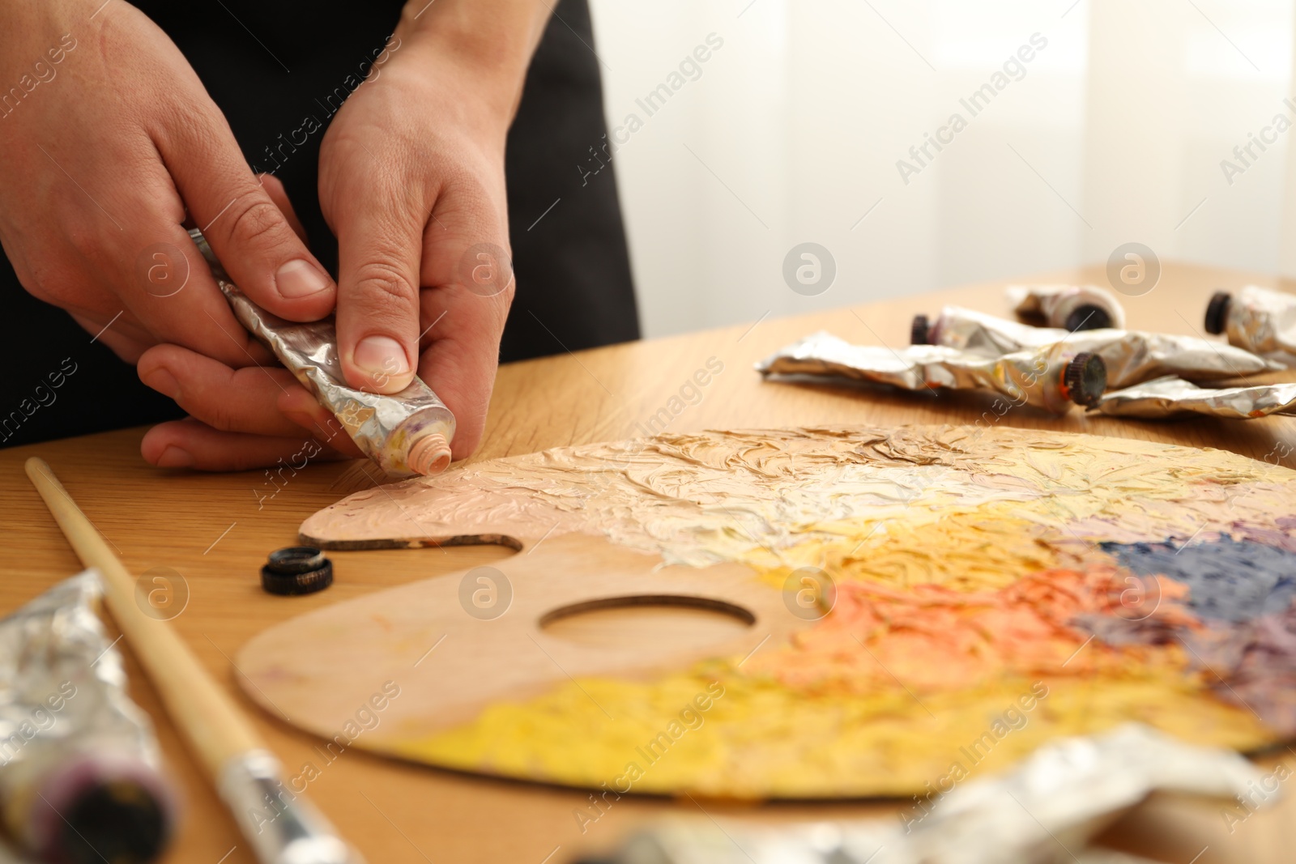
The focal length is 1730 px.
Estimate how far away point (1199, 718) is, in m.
0.43
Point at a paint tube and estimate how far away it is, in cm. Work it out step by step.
Location: (1102, 342)
Endpoints: (913, 324), (1281, 368)
Size in the image = √((1281 − 913)² + (368 − 324)²) = 371 px
Real size ≈ 14.7 cm
Distance from the camera = focal length × real size / size in the image = 1730 × 14.7 / 371 = 68.5 cm
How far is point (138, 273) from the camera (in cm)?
61.5
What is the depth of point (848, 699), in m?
0.44
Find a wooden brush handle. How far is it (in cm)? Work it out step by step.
Location: (153, 641)
Endpoints: (29, 460), (233, 755)
Size in the image = √((233 − 29)² + (755 − 460)²) = 359 px
Real size ≈ 9.2 cm
Distance from the camera = focal length × real size / size in the image = 1730 × 9.2 / 359 = 44.3 cm
